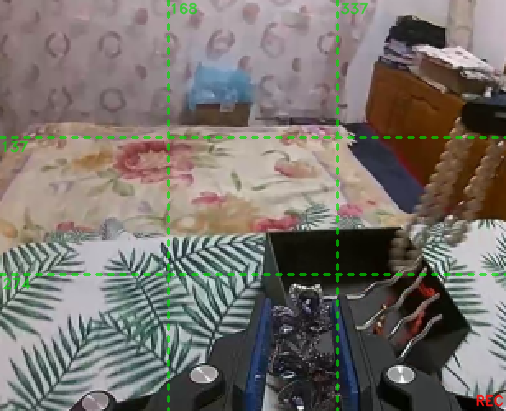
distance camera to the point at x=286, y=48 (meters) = 1.99
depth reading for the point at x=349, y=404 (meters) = 0.07
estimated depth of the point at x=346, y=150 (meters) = 1.35
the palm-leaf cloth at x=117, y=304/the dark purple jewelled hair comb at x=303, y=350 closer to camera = dark purple jewelled hair comb
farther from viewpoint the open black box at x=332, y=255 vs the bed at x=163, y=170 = bed
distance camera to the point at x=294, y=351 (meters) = 0.12
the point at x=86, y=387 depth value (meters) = 0.22
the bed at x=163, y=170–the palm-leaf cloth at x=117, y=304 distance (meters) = 0.85
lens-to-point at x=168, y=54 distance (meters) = 1.87
